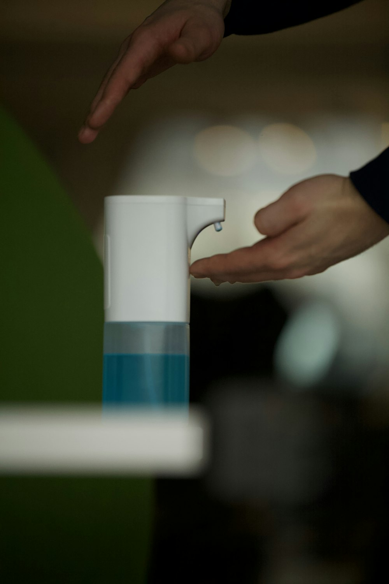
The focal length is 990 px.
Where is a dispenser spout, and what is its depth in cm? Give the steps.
Location: (203, 215)
Edges: (187, 232), (220, 198)
Apparent span = sqrt((220 - 187)^2 + (232 - 198)^2) = 47 px
True span ≈ 4.2 cm
Distance = focal length * true span / apparent span = 990 * 4.2 / 47 = 88.5 cm
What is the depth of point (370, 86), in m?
0.970
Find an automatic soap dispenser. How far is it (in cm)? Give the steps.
Location: (150, 295)
Edges: (139, 405), (158, 197)
Apparent span = sqrt((158 - 139)^2 + (405 - 197)^2) = 209 px
True span ≈ 18.4 cm
Distance = focal length * true span / apparent span = 990 * 18.4 / 209 = 87.2 cm
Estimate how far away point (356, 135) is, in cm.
96.4
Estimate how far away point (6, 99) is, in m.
0.968
